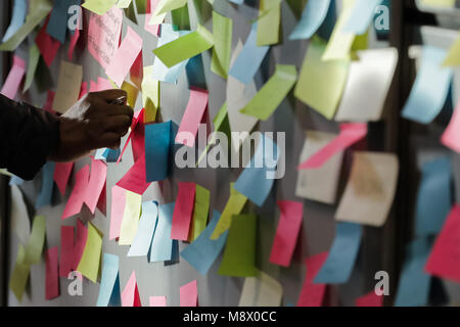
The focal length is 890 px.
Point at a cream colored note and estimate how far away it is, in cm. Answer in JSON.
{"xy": [369, 189], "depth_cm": 82.3}
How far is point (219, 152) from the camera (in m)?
0.983
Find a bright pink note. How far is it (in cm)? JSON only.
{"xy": [286, 232], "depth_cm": 89.9}
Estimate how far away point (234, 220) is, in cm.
94.4
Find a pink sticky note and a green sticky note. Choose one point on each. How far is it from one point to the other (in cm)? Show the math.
Pink sticky note: pixel (336, 144), depth ≈ 85.3 cm
Green sticky note: pixel (321, 80), depth ≈ 86.3 cm
Gap in the image plane ≈ 6.4 cm
Depth gap = 86.3 − 85.3 = 1.0 cm
Distance = √(gap in the image plane² + depth gap²) = √(6.4² + 1.0²) = 6.5 cm
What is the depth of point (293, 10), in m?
0.900
